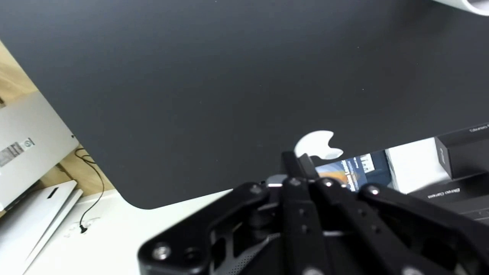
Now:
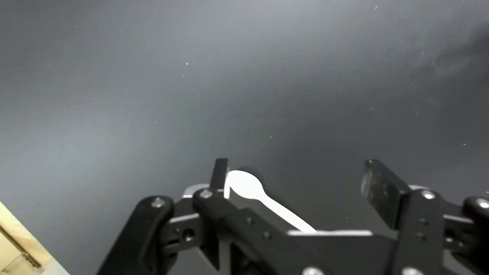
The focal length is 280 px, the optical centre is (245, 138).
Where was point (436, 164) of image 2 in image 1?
[334, 57]
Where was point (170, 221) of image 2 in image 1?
on the gripper
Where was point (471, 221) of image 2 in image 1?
on the gripper
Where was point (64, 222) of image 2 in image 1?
[26, 34]
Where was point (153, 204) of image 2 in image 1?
on the gripper
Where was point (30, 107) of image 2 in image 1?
out of view
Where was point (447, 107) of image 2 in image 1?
[355, 11]
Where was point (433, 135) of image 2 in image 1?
[338, 32]
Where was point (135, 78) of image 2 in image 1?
out of view
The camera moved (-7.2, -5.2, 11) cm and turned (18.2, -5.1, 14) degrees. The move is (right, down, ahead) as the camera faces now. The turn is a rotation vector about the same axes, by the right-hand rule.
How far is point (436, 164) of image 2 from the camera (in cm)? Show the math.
Same point in image 1: (334, 57)
Lens distortion: small
With the camera's turn undone = (334, 57) rotated by (-18.2, 5.1, -14) degrees = (346, 125)
Shift in x = 346 - 436 = -90 px
Pixels from centre = 346 - 245 = 101 px
Depth = (focal length * move right - pixels from centre * move ahead) / shift = (280 * (-7.2) - 101 * 11) / (-90) = (-2016 - 1111) / (-90) = -3127 / (-90) = 34.7 cm
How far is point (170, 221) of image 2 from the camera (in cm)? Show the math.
Same point in image 1: it moves with the camera, so can't triangulate
Estimated depth: about 10.6 cm
